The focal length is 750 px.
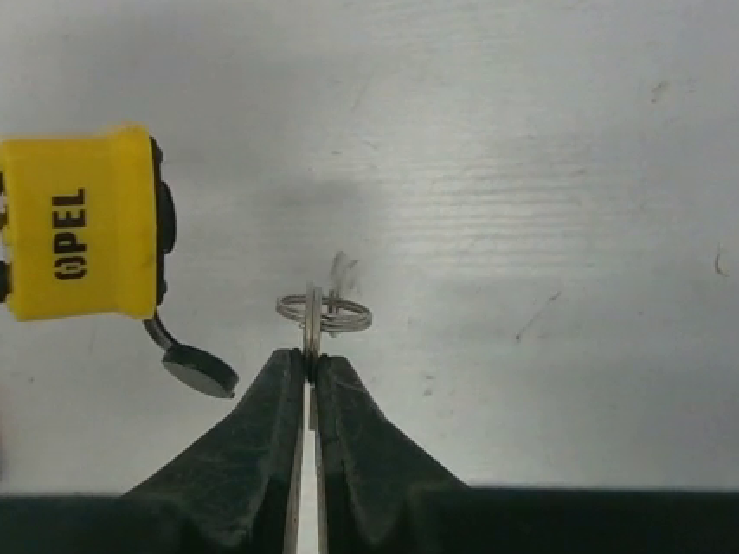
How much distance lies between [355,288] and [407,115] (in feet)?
0.210

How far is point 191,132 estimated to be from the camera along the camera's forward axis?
11.37 inches

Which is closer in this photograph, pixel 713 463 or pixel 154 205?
pixel 154 205

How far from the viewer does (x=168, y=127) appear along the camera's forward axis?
291 millimetres

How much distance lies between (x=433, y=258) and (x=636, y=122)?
0.259 feet

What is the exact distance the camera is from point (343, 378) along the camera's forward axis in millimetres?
124

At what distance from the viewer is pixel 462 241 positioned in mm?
262

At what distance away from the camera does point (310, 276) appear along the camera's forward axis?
10.90 inches

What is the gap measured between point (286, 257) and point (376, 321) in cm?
4.1

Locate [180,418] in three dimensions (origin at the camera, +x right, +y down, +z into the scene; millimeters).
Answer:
(-75, 56, 293)

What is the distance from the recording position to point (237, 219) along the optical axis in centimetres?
28.4

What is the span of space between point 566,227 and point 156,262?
0.137m

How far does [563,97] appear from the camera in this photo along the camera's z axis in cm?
25.3

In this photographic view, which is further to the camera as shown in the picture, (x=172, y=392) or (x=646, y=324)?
(x=172, y=392)

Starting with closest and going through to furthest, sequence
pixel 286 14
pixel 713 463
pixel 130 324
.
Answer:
pixel 713 463 < pixel 286 14 < pixel 130 324

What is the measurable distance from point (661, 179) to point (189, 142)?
0.559 ft

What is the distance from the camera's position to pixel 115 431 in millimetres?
301

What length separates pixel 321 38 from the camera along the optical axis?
0.274 metres

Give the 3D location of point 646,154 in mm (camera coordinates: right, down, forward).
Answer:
(88, -39, 246)

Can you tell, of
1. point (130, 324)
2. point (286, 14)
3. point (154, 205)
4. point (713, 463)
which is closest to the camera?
point (154, 205)

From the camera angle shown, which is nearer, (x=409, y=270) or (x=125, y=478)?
(x=409, y=270)

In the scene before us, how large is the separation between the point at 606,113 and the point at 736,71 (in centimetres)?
4.0

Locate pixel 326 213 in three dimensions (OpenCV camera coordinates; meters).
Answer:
(-0.016, -0.023, 0.275)
